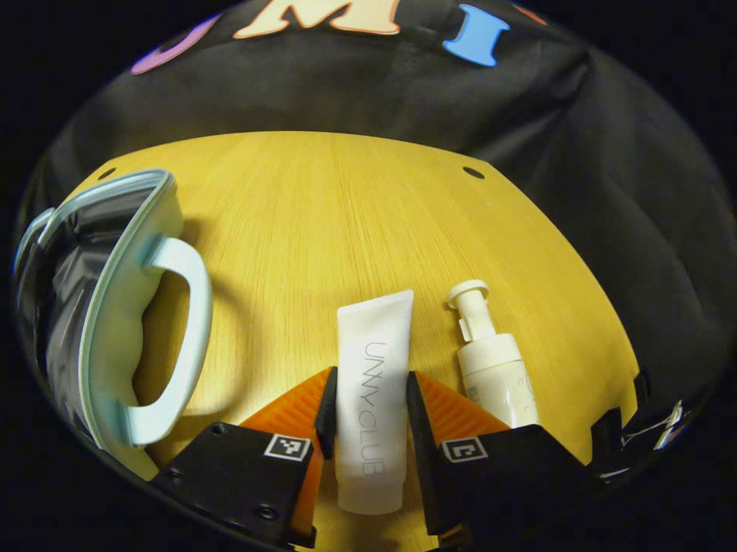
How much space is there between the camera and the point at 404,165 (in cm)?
40.1

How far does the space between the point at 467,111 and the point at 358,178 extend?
420mm

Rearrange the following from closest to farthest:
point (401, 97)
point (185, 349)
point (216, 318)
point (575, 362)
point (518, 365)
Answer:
point (185, 349) → point (518, 365) → point (216, 318) → point (575, 362) → point (401, 97)

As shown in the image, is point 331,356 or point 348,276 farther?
point 348,276

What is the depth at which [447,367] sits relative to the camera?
163 millimetres

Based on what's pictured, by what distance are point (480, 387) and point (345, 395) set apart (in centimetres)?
8.6

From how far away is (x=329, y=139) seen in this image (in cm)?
44.2

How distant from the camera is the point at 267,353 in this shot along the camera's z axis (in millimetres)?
146

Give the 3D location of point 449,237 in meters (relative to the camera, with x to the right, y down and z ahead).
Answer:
(0.094, -0.052, 0.272)

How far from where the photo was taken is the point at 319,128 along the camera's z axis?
0.465 metres

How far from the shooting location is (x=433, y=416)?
3.44 inches

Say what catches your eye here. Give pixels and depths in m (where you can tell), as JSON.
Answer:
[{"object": "wooden table", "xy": [315, 214], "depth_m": 0.253}, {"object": "white pump bottle", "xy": [492, 368], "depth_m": 0.133}, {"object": "pale blue suitcase", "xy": [115, 307]}, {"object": "white tube", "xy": [375, 337], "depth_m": 0.127}]

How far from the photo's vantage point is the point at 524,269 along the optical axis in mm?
265

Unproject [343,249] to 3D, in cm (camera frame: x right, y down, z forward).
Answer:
(-2.3, -2.8, 22.4)

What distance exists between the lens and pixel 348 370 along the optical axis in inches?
4.84

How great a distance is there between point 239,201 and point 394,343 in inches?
9.82

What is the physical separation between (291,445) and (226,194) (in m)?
0.303
